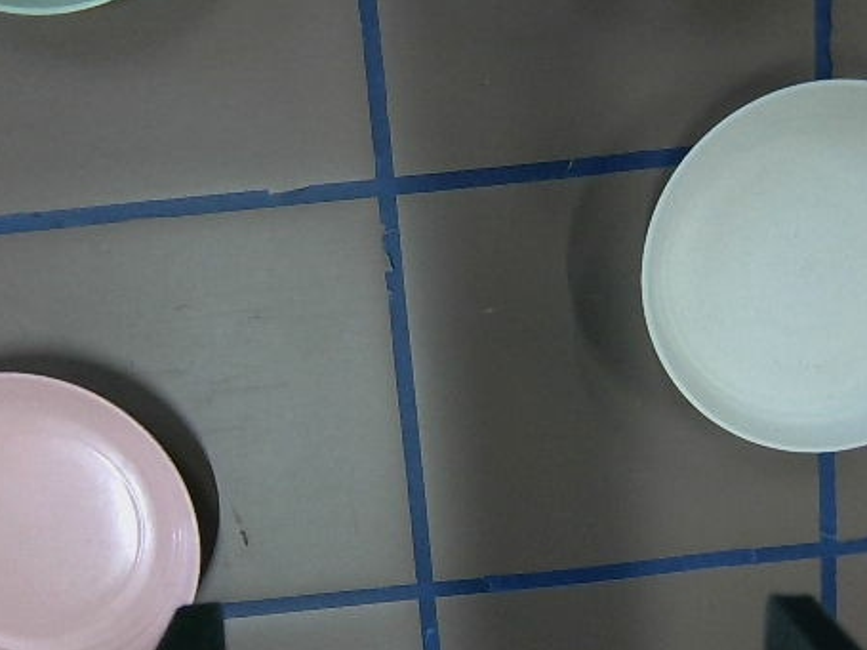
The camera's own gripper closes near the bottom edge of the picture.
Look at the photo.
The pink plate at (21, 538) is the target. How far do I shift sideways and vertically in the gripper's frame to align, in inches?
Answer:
9.8 in left; 4.7 in down.
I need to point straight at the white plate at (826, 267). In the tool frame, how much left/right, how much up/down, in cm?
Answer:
21.4 cm right; 4.1 cm up.
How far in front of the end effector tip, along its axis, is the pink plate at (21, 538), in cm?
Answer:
35.2 cm.
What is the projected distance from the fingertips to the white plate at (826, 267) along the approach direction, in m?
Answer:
0.337 m.
